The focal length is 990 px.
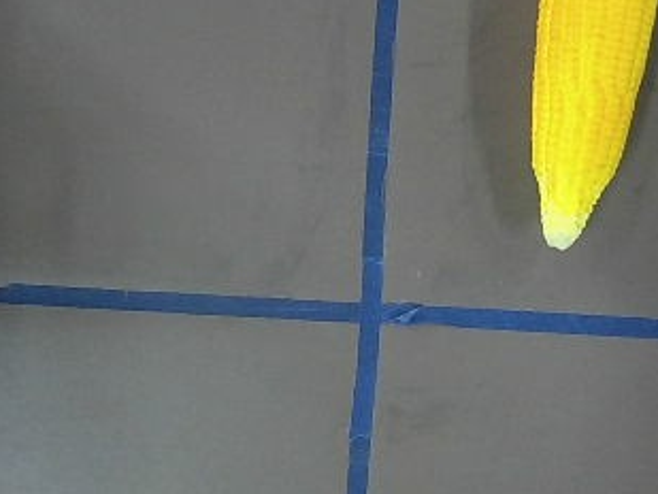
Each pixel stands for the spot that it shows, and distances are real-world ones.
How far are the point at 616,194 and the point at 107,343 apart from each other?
0.827ft

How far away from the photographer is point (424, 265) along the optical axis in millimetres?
471

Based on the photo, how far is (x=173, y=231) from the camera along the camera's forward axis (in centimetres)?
46.8

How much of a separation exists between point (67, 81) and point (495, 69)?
20.0cm

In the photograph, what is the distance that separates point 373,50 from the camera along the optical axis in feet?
1.519

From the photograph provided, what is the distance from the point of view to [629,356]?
0.477 metres

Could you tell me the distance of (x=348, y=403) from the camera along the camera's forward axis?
1.563ft

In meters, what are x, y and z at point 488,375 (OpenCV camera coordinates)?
(0.077, 0.062, 0.477)

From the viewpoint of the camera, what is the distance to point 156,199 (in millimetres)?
467

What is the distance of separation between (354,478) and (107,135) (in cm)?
20.3

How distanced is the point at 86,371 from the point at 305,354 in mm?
106

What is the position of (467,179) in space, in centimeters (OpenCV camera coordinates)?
(6.5, -3.2, 46.9)

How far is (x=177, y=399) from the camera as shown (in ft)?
1.558

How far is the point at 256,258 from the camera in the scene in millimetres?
470

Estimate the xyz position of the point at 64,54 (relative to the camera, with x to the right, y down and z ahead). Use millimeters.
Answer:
(-123, -90, 460)

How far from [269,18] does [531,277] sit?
17.4 centimetres

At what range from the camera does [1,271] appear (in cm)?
46.8

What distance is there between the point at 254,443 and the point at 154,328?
7.4 cm
